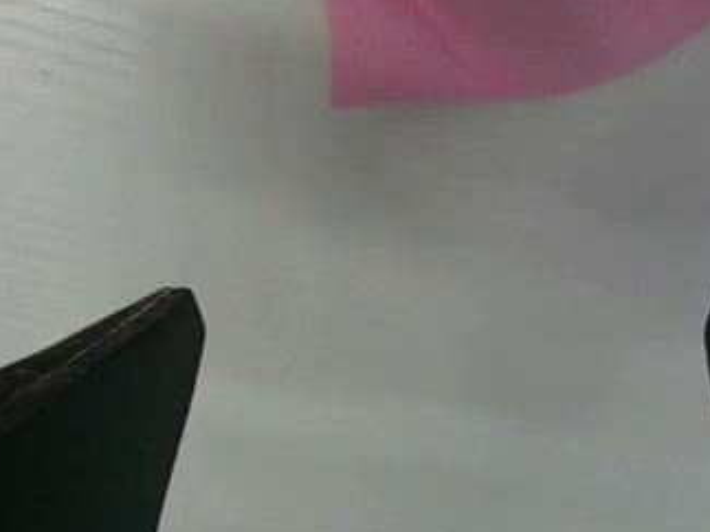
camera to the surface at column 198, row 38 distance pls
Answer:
roughly 7.0 in
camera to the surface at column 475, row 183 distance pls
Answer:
roughly 7.9 in
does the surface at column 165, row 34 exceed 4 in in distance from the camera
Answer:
yes
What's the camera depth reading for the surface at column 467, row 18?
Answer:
roughly 6.5 in
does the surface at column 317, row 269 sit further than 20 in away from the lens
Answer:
no
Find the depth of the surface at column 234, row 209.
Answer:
roughly 7.9 in
